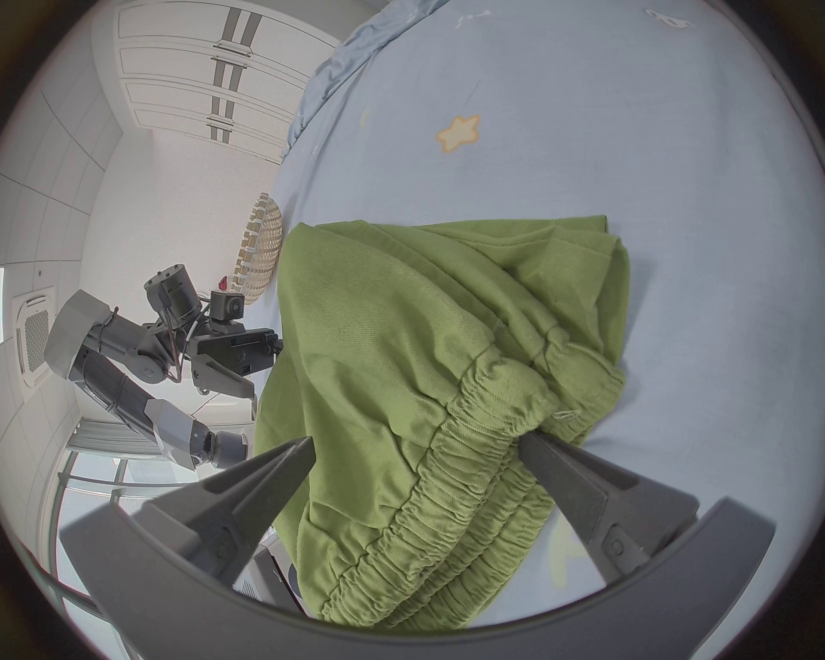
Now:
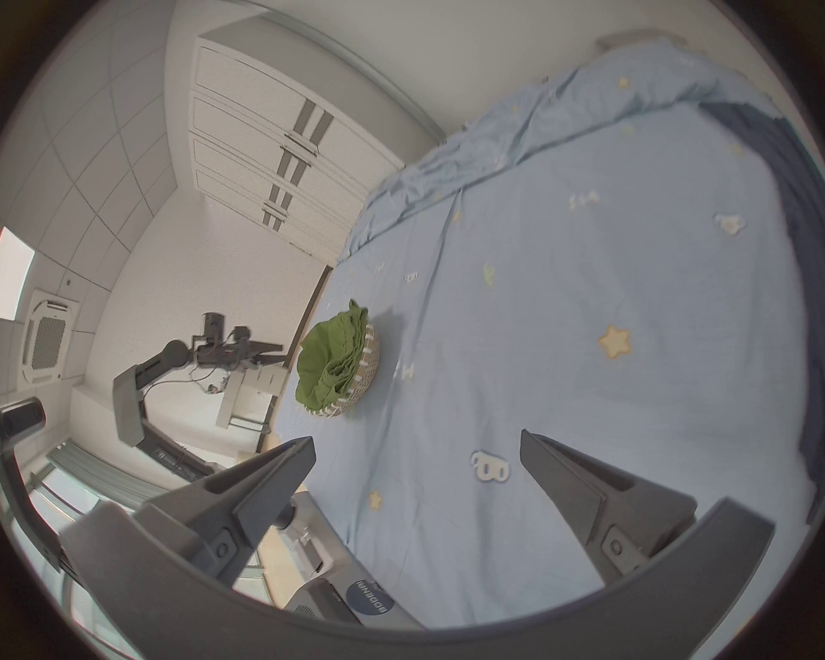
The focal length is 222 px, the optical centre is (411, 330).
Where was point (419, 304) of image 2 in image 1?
[313, 171]
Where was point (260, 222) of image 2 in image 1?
[208, 139]
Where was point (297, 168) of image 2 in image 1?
[234, 74]
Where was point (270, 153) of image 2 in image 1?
[202, 67]
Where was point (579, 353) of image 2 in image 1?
[412, 161]
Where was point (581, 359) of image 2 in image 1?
[412, 168]
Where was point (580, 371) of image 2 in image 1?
[408, 182]
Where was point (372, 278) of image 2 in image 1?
[296, 163]
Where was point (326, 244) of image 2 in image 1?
[275, 143]
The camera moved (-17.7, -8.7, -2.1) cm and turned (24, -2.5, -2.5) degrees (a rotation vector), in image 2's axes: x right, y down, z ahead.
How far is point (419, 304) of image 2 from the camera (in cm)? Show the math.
Match in image 1: (313, 171)
Lens distortion: too large to triangulate
Estimated depth: about 47.5 cm
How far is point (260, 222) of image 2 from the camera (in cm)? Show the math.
Match in image 1: (208, 139)
Lens distortion: too large to triangulate
Estimated depth: about 186.1 cm
